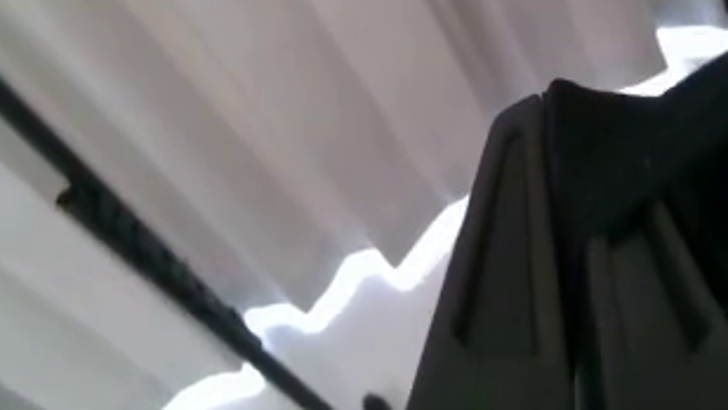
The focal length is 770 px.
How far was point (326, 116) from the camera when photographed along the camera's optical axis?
4.254 ft

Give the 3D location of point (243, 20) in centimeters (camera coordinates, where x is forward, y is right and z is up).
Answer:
(116.2, -17.6, 27.6)

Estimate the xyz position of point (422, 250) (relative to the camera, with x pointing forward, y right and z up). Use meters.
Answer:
(1.479, 0.115, -0.087)

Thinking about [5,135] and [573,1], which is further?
[573,1]

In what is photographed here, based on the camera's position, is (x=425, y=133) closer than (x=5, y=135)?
No

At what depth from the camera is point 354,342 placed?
1.433 m

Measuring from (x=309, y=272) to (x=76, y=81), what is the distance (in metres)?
0.533

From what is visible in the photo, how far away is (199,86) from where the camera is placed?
123.0cm

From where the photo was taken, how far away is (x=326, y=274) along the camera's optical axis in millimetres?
1489

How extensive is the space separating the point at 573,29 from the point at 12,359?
1109 millimetres

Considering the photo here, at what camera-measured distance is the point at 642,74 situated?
1456mm

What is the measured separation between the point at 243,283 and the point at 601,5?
83.3 cm

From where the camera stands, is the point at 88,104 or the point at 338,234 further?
the point at 338,234

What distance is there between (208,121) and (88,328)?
412 mm

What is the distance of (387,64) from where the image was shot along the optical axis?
1286 mm

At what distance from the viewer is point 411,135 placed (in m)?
1.384

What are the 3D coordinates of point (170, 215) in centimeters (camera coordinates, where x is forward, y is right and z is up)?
(134.3, -31.5, -1.5)

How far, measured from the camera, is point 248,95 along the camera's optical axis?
4.055ft

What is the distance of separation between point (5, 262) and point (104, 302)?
164mm

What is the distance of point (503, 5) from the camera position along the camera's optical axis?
4.215ft

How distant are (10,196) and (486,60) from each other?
78.0 cm
